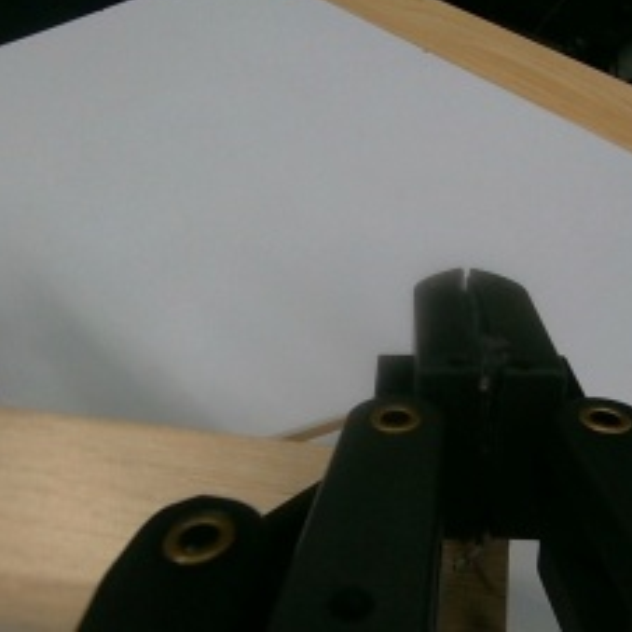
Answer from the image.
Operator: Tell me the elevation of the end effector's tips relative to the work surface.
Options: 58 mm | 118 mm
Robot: 118 mm
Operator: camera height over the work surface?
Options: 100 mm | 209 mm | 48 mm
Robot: 209 mm
